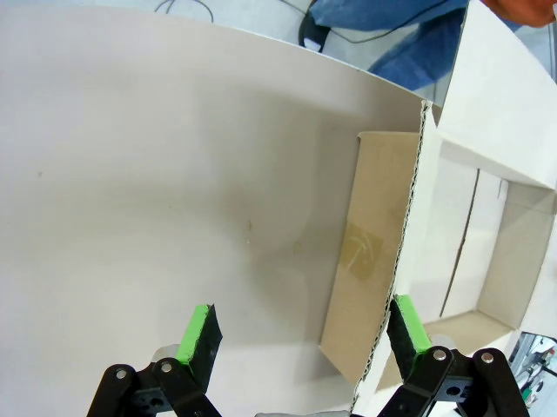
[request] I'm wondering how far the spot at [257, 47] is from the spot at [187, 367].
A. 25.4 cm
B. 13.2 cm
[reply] A
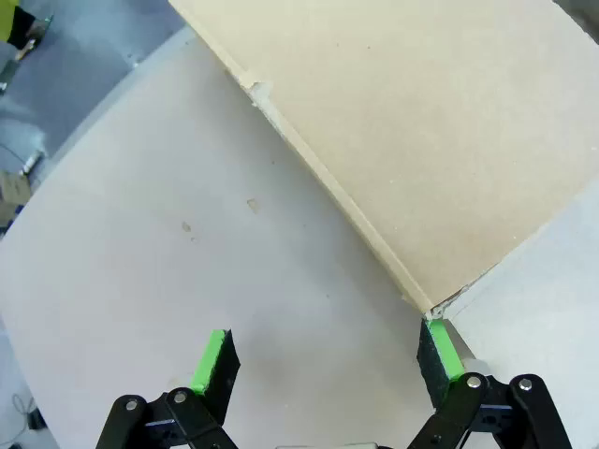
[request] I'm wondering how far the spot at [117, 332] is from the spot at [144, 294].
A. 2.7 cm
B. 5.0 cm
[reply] B
